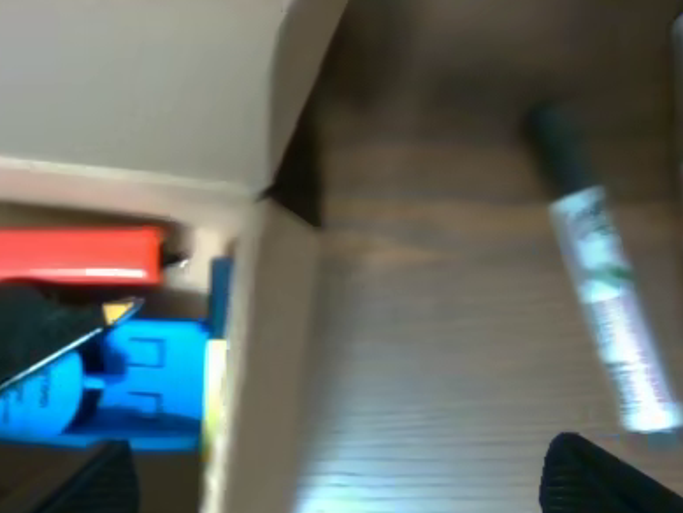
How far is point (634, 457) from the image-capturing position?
0.223m

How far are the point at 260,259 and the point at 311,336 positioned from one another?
0.326ft

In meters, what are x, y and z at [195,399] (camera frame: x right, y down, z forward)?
(-0.060, 0.059, 0.233)

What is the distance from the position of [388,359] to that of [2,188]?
16.3 cm

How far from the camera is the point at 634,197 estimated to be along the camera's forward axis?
230mm

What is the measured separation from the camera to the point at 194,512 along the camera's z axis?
240 millimetres

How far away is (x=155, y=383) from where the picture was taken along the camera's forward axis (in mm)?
236

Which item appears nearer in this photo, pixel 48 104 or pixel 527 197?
pixel 48 104

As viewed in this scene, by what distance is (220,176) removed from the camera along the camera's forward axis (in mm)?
149

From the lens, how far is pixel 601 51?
23.6 centimetres

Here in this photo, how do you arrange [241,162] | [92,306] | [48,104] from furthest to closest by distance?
[92,306], [48,104], [241,162]

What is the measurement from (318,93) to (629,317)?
6.08 inches

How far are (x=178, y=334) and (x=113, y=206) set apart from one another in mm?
58

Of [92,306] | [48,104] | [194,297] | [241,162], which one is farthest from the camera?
[194,297]

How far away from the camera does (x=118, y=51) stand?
195 mm

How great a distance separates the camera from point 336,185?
246 mm

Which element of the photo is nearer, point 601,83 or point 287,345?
point 287,345

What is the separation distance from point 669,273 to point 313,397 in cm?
15.3

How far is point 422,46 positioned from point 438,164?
51 millimetres

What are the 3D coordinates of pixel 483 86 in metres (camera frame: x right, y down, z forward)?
(0.060, -0.071, 0.241)

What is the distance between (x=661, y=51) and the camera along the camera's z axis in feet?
0.764

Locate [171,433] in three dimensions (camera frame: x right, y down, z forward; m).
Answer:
(-0.070, 0.072, 0.230)

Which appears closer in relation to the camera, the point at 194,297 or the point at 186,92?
the point at 186,92
